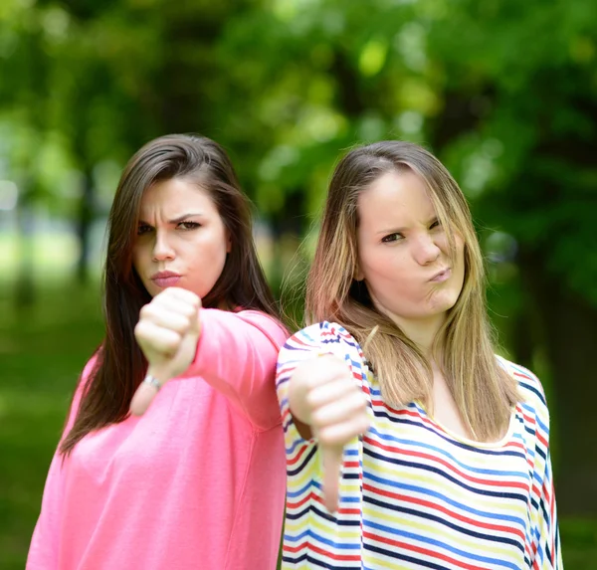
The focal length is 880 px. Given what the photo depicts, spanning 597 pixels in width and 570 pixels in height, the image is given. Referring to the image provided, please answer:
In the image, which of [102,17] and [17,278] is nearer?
[102,17]

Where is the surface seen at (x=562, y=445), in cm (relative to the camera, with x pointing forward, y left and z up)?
(676, -203, -123)

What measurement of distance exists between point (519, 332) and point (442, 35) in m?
5.51

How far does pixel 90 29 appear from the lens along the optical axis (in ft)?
32.3

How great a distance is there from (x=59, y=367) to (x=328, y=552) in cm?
1303

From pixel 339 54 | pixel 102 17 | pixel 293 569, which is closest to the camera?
pixel 293 569

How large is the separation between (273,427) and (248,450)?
0.08 m

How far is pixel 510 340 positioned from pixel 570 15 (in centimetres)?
670

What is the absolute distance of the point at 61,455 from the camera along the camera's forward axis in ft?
7.28

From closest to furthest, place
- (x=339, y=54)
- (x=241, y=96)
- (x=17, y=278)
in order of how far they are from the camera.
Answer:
(x=339, y=54), (x=241, y=96), (x=17, y=278)

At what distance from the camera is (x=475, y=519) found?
1760 mm

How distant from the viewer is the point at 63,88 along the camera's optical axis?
1208cm

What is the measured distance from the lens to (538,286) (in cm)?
627

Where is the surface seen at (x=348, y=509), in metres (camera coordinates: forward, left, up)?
(1.66, -0.09, -0.42)

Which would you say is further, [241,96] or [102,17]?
[241,96]

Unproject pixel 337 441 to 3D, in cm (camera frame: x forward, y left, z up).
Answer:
(135, -6, -24)

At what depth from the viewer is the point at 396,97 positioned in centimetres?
1030

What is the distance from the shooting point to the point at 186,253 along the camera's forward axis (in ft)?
6.72

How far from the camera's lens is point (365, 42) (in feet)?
16.3

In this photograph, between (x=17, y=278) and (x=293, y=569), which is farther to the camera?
(x=17, y=278)

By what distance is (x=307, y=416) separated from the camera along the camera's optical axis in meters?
1.54

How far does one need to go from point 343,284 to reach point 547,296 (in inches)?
185

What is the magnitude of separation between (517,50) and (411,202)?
301cm
